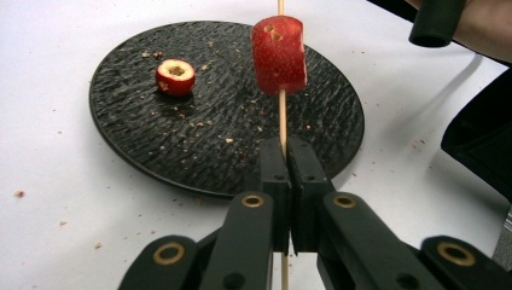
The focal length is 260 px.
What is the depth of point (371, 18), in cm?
42.0
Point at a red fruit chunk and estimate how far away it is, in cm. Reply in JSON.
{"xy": [278, 44], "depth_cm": 9.5}
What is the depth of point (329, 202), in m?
0.070
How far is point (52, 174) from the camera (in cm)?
15.6
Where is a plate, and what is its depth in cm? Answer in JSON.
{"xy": [187, 138], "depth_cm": 17.7}
